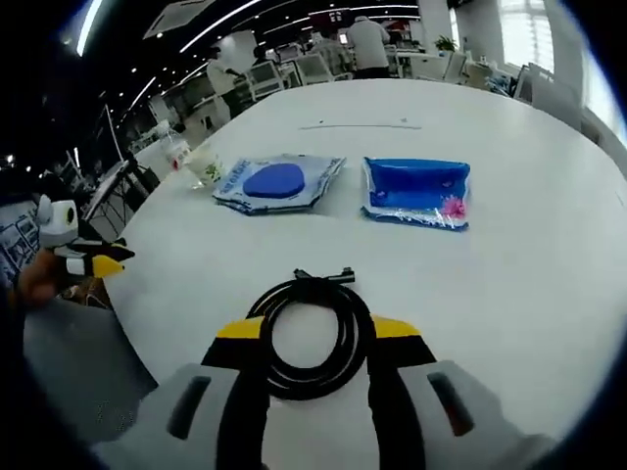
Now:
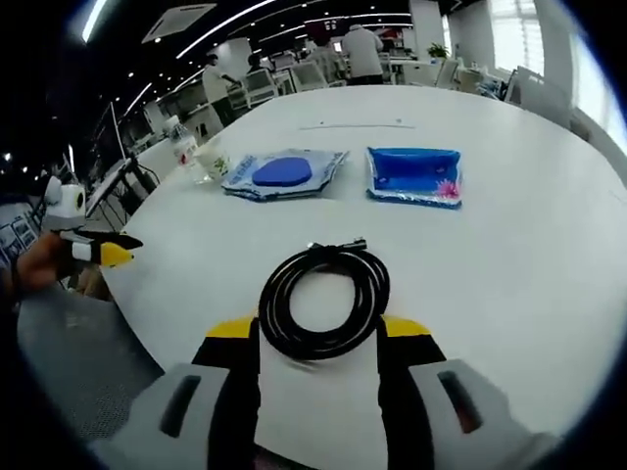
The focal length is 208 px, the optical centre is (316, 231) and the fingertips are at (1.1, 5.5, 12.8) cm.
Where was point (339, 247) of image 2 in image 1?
[324, 279]
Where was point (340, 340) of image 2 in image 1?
[324, 377]
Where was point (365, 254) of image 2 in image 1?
[350, 290]
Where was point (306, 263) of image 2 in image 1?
[290, 294]
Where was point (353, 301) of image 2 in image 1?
[336, 335]
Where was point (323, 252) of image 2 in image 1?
[308, 283]
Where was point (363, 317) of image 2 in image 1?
[347, 355]
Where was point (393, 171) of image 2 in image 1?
[392, 185]
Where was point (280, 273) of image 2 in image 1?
[264, 302]
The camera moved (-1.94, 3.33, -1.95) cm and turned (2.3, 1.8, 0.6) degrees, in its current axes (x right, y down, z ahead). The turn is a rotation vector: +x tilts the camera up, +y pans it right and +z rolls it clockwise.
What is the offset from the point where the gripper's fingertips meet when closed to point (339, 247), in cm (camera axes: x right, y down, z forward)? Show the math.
Same point in image 1: (324, 279)
Lens distortion: small
With the camera's turn undone = (324, 279) rotated by (-2.3, -1.8, -0.6) degrees = (318, 288)
Parallax in y = 288 − 247 = 41 px
Pixels from centre = 288 − 231 = 57 px
Depth = (focal length × move down − pixels from centre × move ahead) ÷ parallax = (208 × 3.33 − 57 × (-1.95)) ÷ 41 = (692.64 − (-111.15)) ÷ 41 = 803.79 ÷ 41 = 19.6 cm
Right of the camera = (x − centre x) × depth ÷ focal length = (339 − 316) × 19.6 ÷ 208 = 2.2 cm
Down from the camera = (y − centre y) × depth ÷ focal length = (247 − 231) × 19.6 ÷ 208 = 1.5 cm
Offset = (right, down, depth) − fingertips = (2.2, 1.5, 19.6) − (1.1, 5.5, 12.8) = (1.1, -4.0, 6.8) cm
Is that point where the fingertips would close? no
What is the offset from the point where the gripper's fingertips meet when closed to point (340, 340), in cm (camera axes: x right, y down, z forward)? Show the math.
Same point in image 1: (324, 377)
Lens distortion: too large to triangulate
Depth by eye ≈ 14.6 cm
Right of the camera ≈ 1.8 cm
Down from the camera ≈ 8.5 cm
Offset = (right, down, depth) − fingertips = (1.8, 8.5, 14.6) − (1.1, 5.5, 12.8) = (0.7, 3.0, 1.8) cm
Is that point where the fingertips would close? no
